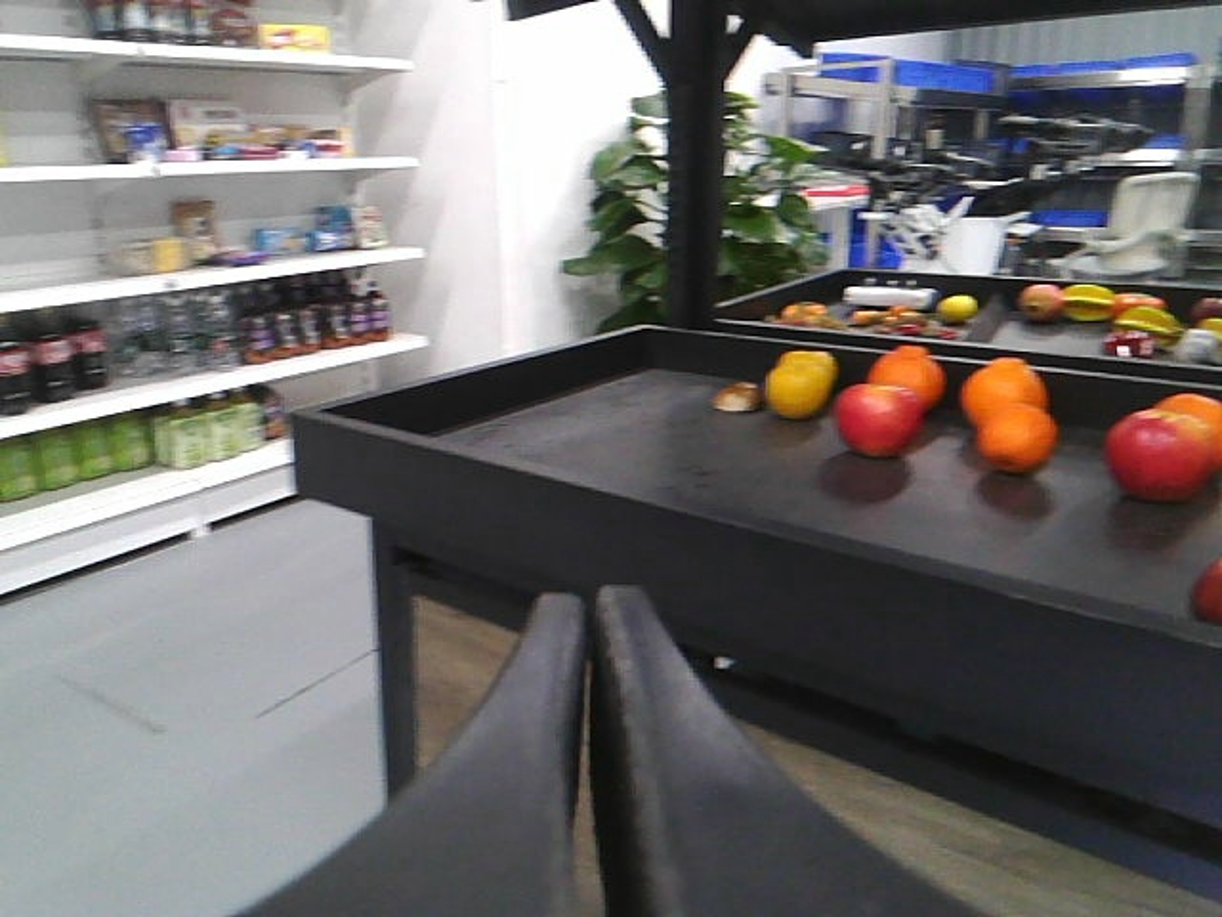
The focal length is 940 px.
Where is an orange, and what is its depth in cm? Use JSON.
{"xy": [1016, 438], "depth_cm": 102.3}
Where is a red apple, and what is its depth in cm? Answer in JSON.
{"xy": [875, 415], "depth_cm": 108.5}
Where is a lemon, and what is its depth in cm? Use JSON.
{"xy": [961, 306], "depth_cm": 188.9}
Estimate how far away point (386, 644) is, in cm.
116.7
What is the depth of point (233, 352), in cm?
296.7
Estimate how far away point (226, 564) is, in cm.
255.5
